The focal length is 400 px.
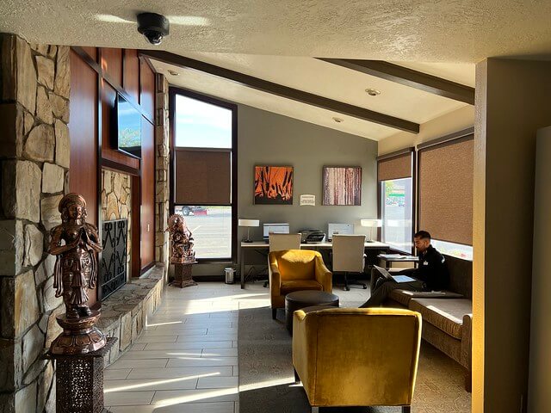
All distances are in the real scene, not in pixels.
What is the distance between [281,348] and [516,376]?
215cm

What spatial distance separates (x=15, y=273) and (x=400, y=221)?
5.97 metres

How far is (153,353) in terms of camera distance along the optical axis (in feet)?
12.4

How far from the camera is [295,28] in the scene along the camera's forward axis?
1869 mm

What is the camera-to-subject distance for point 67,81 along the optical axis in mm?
2619

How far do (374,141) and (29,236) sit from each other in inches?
261

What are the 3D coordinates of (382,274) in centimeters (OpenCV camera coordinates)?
(129, 82, 480)

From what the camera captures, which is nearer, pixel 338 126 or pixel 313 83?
pixel 313 83

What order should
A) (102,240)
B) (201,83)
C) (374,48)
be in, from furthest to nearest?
1. (201,83)
2. (102,240)
3. (374,48)

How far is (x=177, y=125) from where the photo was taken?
7.38m

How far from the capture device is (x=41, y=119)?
228 centimetres

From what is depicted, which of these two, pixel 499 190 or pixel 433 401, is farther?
pixel 433 401

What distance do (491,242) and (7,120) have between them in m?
2.64

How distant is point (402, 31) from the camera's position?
1.91m

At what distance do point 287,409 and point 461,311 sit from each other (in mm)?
1859

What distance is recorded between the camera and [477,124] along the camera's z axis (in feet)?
7.61

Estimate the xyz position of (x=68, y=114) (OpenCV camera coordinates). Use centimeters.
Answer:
(-137, -61, 264)

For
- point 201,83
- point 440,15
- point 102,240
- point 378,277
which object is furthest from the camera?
point 201,83

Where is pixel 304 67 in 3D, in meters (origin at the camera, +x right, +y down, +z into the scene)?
(0.36, -1.74, 4.98)

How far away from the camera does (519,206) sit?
2225 mm

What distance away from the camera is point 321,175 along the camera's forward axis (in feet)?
25.2

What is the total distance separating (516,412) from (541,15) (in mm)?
2044

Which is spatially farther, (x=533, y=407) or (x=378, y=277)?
(x=378, y=277)
